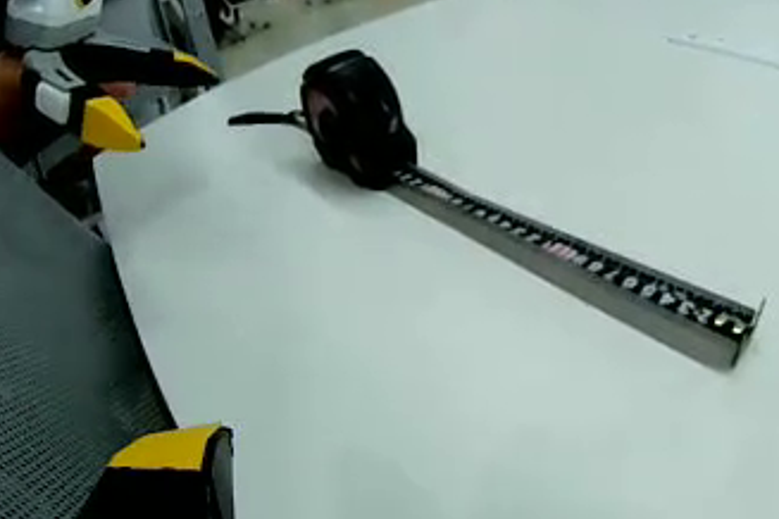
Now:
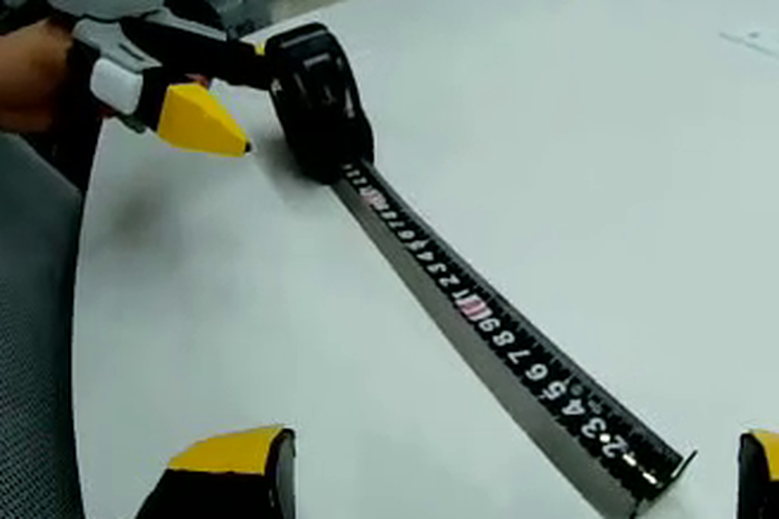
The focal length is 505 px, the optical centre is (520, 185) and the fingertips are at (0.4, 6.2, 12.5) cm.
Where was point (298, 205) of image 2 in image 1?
[354, 210]
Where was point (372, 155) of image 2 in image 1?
[416, 160]
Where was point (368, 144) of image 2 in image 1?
[411, 150]
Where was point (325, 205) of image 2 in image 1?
[383, 208]
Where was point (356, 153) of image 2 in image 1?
[402, 160]
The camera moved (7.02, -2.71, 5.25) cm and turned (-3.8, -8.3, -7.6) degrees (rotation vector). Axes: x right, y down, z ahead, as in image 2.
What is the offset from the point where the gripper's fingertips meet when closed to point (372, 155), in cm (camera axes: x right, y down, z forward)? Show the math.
In image 1: (416, 160)
Lens distortion: small
With the camera's turn undone = (416, 160) rotated by (3.8, 8.3, 7.6) degrees = (496, 118)
Parallax in x = 496 - 372 = 124 px
Pixels from centre = 496 - 520 = -24 px
Depth = (focal length * move right - pixels from centre * move ahead) / parallax = (505 * 7.02 - (-24) * 5.25) / 124 = (3545.1 - (-126)) / 124 = 3671.1 / 124 = 29.6 cm
Right of the camera: about -8.9 cm
Down from the camera: about -1.8 cm
Offset = (right, down, depth) - fingertips = (-8.9, -1.8, 29.6) - (0.4, 6.2, 12.5) = (-9.3, -8.0, 17.1) cm
Between the fingers? no
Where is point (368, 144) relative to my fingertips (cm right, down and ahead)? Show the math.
In image 1: (411, 150)
Lens distortion: small
With the camera's turn undone = (411, 150) rotated by (3.8, 8.3, 7.6) degrees = (493, 108)
Parallax in x = 493 - 368 = 125 px
Pixels from centre = 493 - 520 = -27 px
Depth = (focal length * move right - pixels from centre * move ahead) / parallax = (505 * 7.02 - (-27) * 5.25) / 125 = (3545.1 - (-141.75)) / 125 = 3686.85 / 125 = 29.5 cm
Right of the camera: about -9.2 cm
Down from the camera: about -2.5 cm
Offset = (right, down, depth) - fingertips = (-9.2, -2.5, 29.5) - (0.4, 6.2, 12.5) = (-9.6, -8.7, 17.0) cm
Between the fingers? no
